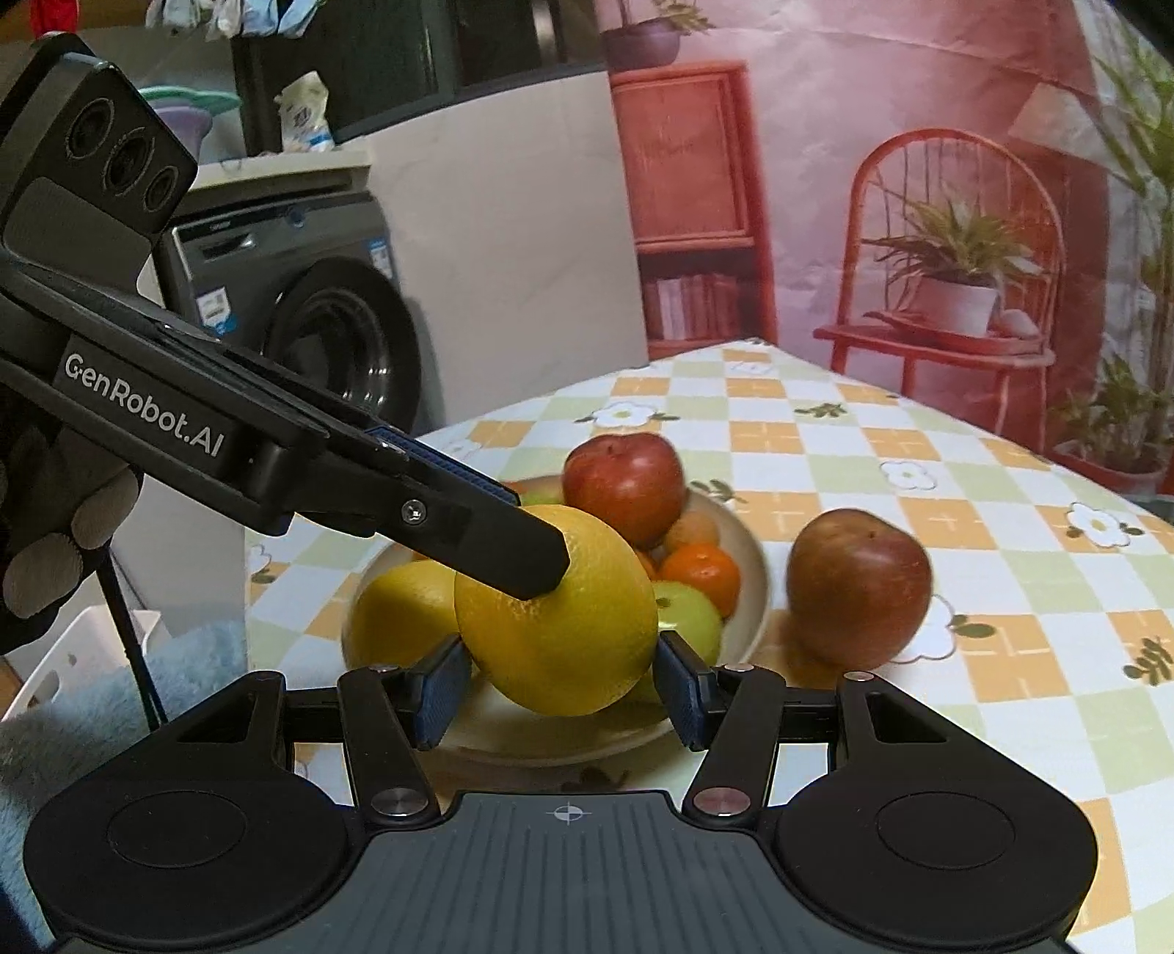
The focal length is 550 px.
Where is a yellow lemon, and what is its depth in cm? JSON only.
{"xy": [569, 650], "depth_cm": 12.4}
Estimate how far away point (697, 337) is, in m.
0.813
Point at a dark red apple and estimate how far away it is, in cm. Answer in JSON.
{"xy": [625, 478], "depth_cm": 25.0}
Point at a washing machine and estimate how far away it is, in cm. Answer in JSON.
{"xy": [291, 279], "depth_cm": 88.8}
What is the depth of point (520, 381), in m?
1.284
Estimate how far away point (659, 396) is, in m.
0.485
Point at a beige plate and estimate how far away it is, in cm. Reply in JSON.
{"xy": [495, 730], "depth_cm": 20.0}
